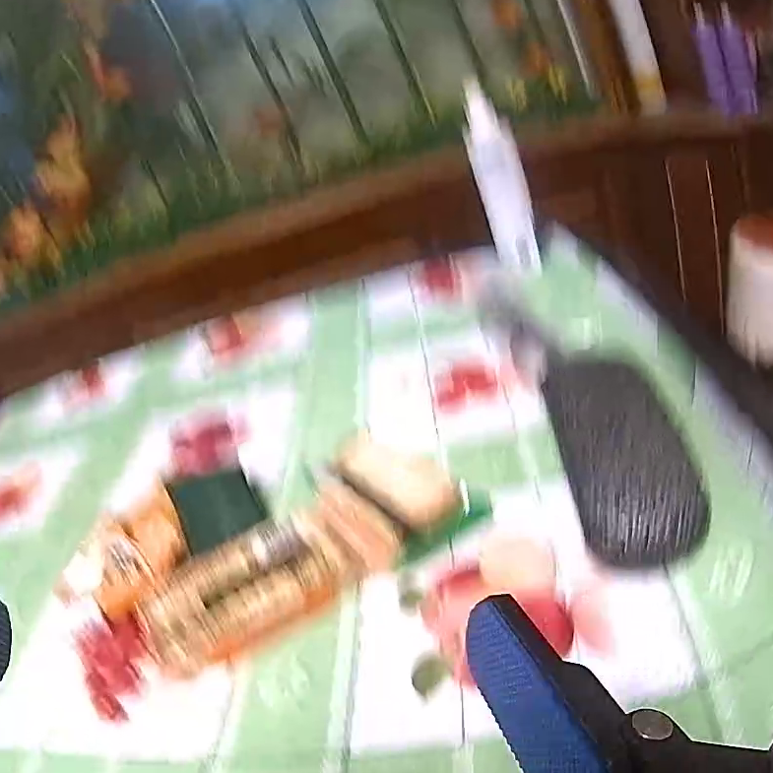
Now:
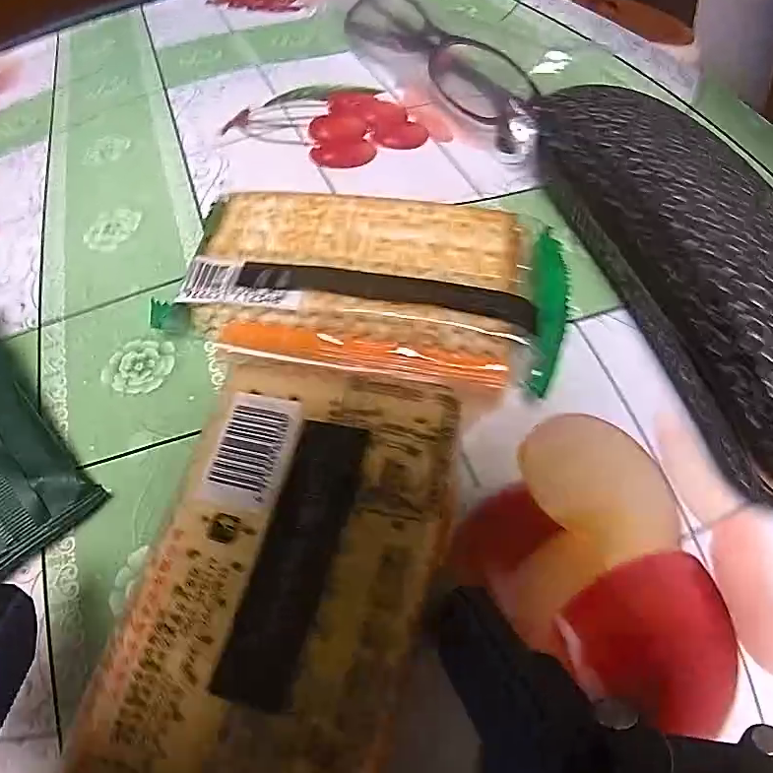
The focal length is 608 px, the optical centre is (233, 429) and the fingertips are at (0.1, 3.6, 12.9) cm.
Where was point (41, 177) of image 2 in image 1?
[292, 409]
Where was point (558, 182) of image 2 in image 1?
[548, 414]
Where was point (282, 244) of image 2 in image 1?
[356, 466]
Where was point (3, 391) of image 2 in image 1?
[253, 512]
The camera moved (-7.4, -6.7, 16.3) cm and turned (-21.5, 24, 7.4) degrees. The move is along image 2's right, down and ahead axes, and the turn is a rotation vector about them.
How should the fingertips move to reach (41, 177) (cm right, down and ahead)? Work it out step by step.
Match in image 1: (292, 409)
Lens distortion: too large to triangulate
Estimated depth ~ 24.4 cm
Right of the camera ~ -8.5 cm
Down from the camera ~ -11.2 cm
Offset = (right, down, depth) - fingertips = (-8.5, -11.2, 24.4) - (0.1, 3.6, 12.9) = (-8.6, -14.8, 11.5) cm
Is that point where the fingertips would close? no
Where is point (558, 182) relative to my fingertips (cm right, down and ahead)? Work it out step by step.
Match in image 1: (548, 414)
Lens distortion: noticeable, but triangulation still works here
With the camera's turn undone = (548, 414) rotated by (21.5, -24, -7.4) degrees = (262, 161)
Disparity in x = 262 - 558 = -296 px
Pixels from centre = 262 - 233 = 29 px
Depth = (focal length * move right - pixels from centre * move ahead) / disparity = (608 * (-7.4) - 29 * 16.3) / (-296) = (-4499.2 - 472.7) / (-296) = -4971.9 / (-296) = 16.8 cm
Right of the camera ~ 10.7 cm
Down from the camera ~ -8.1 cm
Offset = (right, down, depth) - fingertips = (10.7, -8.1, 16.8) - (0.1, 3.6, 12.9) = (10.6, -11.7, 3.9) cm
Is that point where the fingertips would close? no
